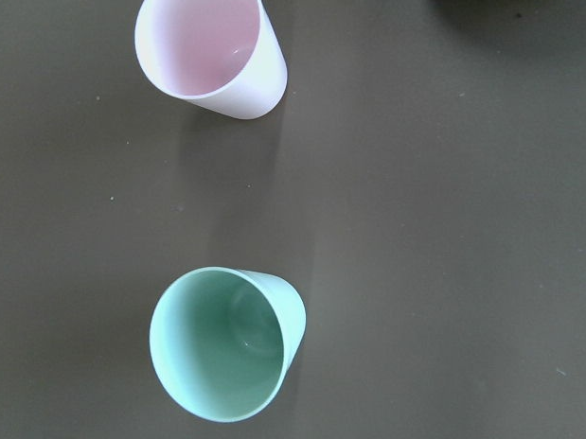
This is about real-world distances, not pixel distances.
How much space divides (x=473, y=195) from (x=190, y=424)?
247 mm

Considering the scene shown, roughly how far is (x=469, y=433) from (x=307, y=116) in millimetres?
224

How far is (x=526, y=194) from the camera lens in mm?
261

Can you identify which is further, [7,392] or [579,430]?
[7,392]

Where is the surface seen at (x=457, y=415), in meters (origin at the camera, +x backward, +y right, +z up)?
(-0.265, 0.100, -0.119)

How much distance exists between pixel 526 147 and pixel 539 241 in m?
0.06

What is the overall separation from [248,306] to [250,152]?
0.11 m

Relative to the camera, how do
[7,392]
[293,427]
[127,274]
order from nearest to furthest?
[293,427]
[127,274]
[7,392]

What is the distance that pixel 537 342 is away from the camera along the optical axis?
0.26m

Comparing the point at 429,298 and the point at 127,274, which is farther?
the point at 127,274

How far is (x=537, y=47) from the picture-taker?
0.26 metres

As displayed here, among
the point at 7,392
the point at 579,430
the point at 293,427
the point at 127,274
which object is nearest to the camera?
the point at 579,430

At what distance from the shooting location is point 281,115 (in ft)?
1.00

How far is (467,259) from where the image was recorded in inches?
10.55

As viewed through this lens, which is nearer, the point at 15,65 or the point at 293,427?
the point at 293,427

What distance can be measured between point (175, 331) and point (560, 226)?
0.752 ft

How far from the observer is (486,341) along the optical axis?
0.26 metres

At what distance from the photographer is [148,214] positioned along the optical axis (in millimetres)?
328

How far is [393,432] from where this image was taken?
274 millimetres

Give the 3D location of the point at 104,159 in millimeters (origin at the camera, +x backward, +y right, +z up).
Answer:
(-340, -147, 47)

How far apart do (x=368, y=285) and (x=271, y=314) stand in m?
0.07

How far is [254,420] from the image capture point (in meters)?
0.30

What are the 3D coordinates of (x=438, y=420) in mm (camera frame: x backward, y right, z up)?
(-268, 89, -123)
